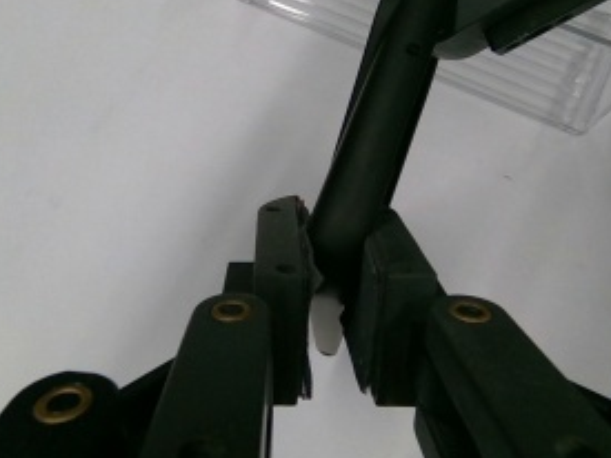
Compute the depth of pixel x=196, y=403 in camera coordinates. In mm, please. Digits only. 52
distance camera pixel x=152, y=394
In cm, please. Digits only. 6.5
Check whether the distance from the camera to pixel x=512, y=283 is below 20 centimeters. No.
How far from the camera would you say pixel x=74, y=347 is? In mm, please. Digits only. 266
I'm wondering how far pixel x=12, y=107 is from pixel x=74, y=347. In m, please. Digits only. 0.166
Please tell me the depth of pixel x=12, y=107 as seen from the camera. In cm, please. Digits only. 31.2
